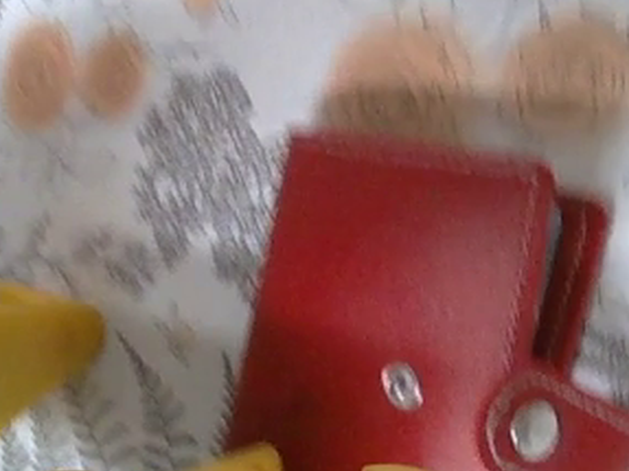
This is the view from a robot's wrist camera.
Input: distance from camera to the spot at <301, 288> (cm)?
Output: That's 20.4 cm.
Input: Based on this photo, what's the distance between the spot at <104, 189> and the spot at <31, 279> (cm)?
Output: About 4.7 cm.
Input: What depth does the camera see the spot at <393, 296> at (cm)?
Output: I'd say 18.7 cm.
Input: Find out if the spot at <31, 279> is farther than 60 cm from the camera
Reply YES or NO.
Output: NO
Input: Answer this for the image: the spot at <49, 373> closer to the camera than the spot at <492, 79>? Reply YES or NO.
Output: NO
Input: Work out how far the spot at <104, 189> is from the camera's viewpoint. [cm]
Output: Maybe 27.1 cm.
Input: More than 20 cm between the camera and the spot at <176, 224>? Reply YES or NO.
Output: YES
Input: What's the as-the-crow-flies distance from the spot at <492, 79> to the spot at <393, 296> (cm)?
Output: Roughly 5.6 cm in a straight line.
